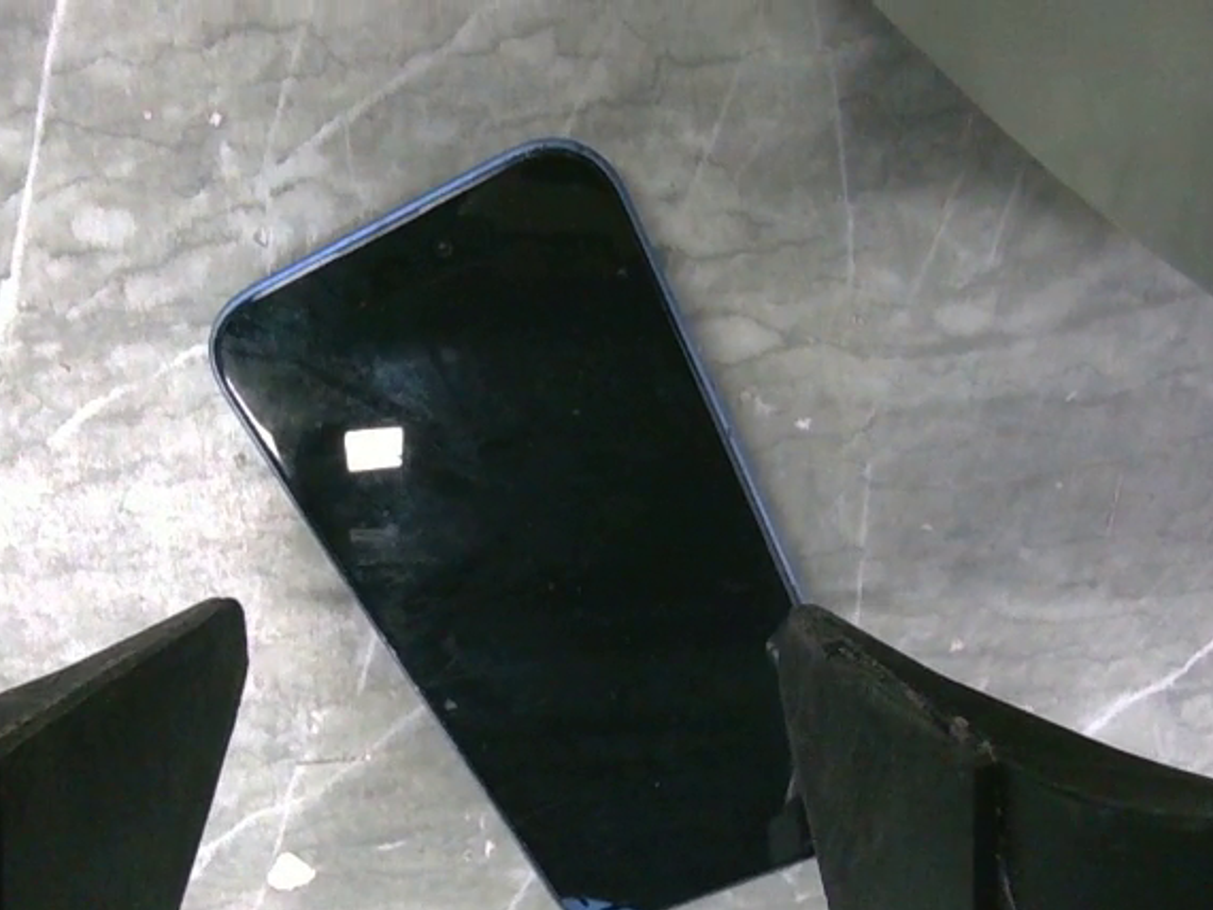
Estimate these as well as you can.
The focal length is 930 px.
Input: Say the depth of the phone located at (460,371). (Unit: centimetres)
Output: Roughly 15.3 cm.
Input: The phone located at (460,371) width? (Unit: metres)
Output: Roughly 0.073 m.
